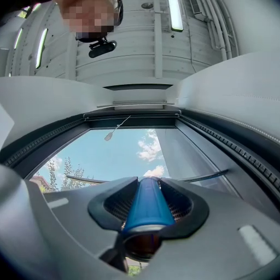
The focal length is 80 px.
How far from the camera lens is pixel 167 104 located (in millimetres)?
698

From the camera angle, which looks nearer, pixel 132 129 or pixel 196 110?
pixel 196 110

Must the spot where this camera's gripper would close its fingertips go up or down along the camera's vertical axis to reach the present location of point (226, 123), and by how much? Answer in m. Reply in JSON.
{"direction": "up", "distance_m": 0.099}

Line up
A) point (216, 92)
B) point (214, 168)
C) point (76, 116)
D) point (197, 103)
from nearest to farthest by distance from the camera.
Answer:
point (214, 168) < point (216, 92) < point (197, 103) < point (76, 116)

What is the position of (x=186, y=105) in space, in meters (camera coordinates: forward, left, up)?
(0.504, -0.325, 0.249)

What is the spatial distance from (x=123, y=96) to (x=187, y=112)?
98.7 cm

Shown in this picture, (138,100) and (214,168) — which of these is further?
(138,100)

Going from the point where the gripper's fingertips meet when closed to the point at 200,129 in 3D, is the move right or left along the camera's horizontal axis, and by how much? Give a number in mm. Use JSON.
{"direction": "right", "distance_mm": 226}

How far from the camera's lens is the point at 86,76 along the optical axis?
1.257m

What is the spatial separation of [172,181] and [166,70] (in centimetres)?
171.1

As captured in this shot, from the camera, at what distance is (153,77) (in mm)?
1063

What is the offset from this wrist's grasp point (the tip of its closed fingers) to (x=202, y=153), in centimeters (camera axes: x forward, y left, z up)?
(14.5, -22.1, -0.1)

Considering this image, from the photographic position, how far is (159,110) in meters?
0.502

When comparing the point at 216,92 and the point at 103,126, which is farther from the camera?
the point at 103,126

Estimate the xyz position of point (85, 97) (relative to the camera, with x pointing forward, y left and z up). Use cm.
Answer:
(56.4, 44.3, 33.5)

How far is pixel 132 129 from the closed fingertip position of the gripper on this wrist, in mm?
502

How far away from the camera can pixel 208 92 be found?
0.268 meters

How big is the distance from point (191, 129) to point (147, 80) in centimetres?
115.7

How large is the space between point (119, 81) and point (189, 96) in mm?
1121

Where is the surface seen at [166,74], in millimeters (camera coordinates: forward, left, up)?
(1171, -453, 1175)

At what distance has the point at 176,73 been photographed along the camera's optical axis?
1.139 metres

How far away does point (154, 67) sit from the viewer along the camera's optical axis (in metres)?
1.140

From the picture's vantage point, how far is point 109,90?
95.5 cm

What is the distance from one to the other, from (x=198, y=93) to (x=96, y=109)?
834 millimetres

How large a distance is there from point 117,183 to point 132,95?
48.78 inches

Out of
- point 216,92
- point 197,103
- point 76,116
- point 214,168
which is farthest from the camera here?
point 76,116

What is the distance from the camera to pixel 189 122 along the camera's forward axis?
13.87 inches
